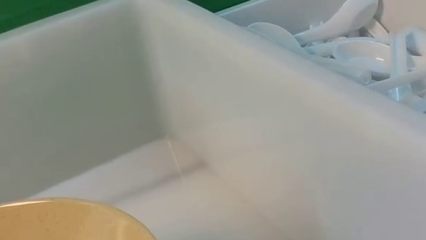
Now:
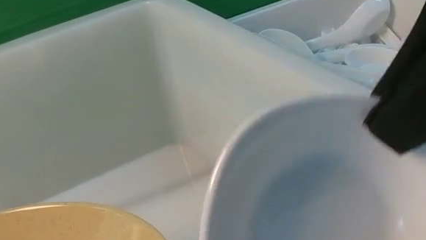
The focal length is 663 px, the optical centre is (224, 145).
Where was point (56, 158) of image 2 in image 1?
[43, 154]
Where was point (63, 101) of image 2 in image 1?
[50, 96]
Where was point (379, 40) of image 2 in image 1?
[367, 33]
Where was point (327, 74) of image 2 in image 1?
[314, 68]
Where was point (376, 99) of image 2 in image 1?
moved
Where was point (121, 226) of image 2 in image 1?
[107, 221]
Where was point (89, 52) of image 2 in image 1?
[76, 47]
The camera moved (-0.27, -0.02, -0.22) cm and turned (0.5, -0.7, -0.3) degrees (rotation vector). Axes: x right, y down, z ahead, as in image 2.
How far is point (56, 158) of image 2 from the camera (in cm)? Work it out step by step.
Match in image 1: (43, 154)
Lens distortion: small
Corrected for the turn = (43, 154) rotated by (-0.5, 0.7, 0.3) degrees = (52, 159)
Disparity in x = 52 - 56 = -4 px, too small to triangulate
Depth ≈ 61.0 cm
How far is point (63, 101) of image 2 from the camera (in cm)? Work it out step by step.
Match in image 1: (50, 96)
Lens distortion: small
Corrected for the turn = (50, 96) rotated by (-0.5, 0.7, 0.3) degrees = (59, 101)
Disparity in x = 59 - 63 = -4 px, too small to triangulate
Depth ≈ 59.4 cm
